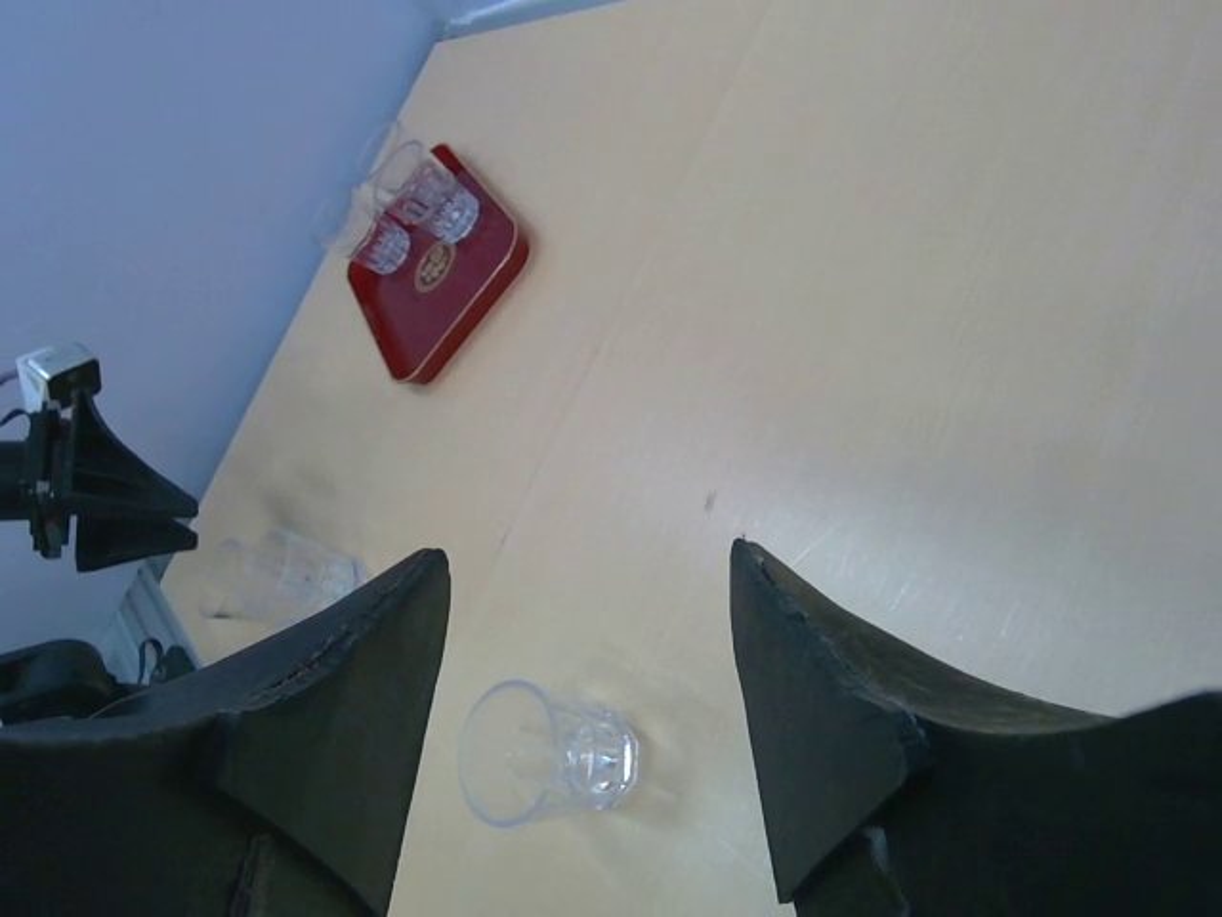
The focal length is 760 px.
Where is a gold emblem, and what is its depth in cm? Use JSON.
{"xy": [434, 266], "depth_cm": 68.9}
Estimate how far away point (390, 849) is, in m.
0.110
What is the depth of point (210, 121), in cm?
78.9
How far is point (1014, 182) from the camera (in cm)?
35.3
